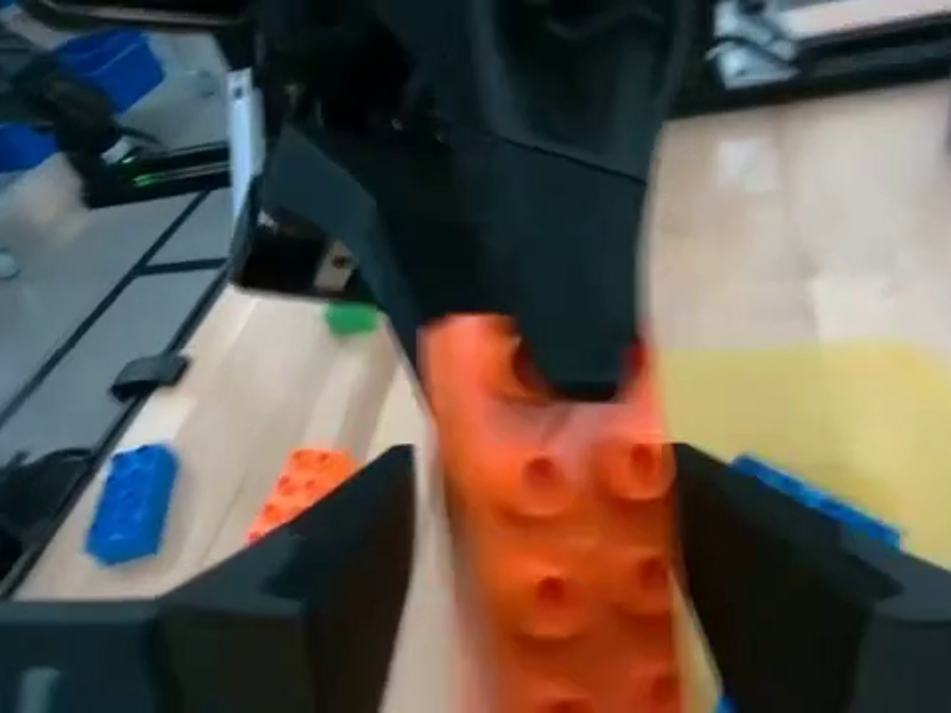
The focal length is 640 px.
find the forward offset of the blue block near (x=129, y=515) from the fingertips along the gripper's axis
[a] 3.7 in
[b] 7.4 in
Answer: [b] 7.4 in
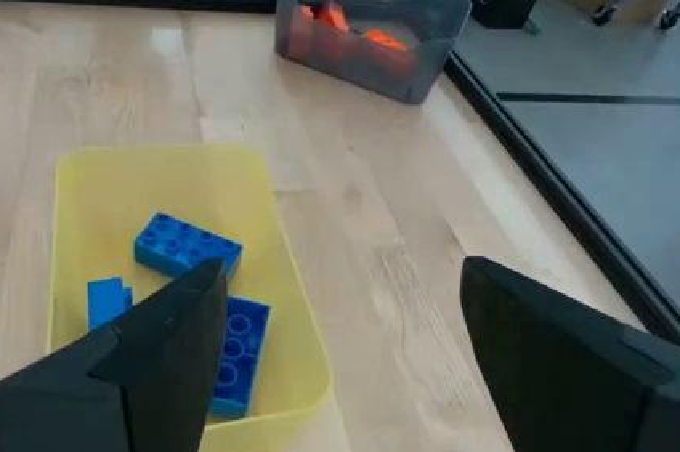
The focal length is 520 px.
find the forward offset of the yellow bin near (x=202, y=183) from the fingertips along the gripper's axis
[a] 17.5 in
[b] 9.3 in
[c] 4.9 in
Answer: [b] 9.3 in
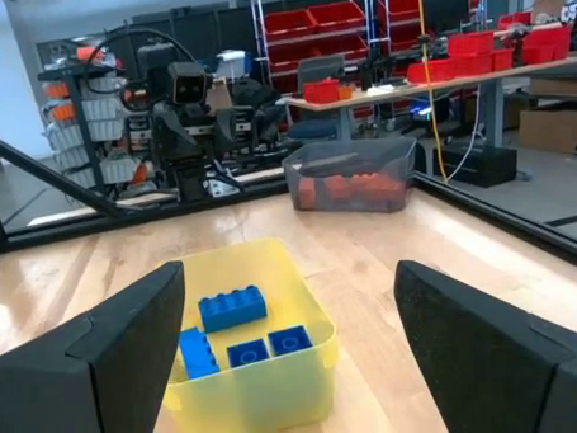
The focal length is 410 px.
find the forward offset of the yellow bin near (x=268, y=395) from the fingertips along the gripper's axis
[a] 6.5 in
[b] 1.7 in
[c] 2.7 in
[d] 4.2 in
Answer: [d] 4.2 in
